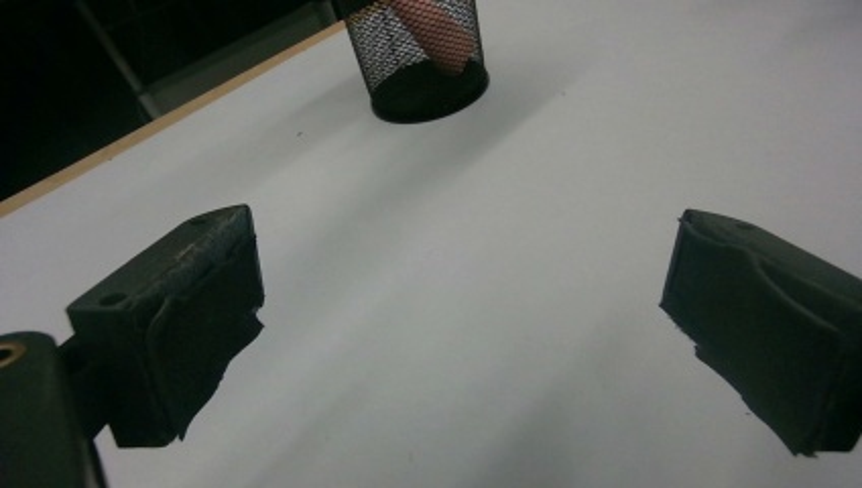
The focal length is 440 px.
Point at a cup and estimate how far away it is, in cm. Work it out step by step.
Pixel: (415, 53)
Opposite edges: (358, 62), (482, 62)
Size in the image = 482 - 358 = 124 px
Actual size ≈ 7.8 cm
Depth = focal length · actual size / size in the image = 440 · 7.8 / 124 = 27.7 cm
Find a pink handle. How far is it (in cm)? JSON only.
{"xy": [442, 31], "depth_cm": 25.0}
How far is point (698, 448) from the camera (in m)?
0.120
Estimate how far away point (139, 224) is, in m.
0.272
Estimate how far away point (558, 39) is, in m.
0.327
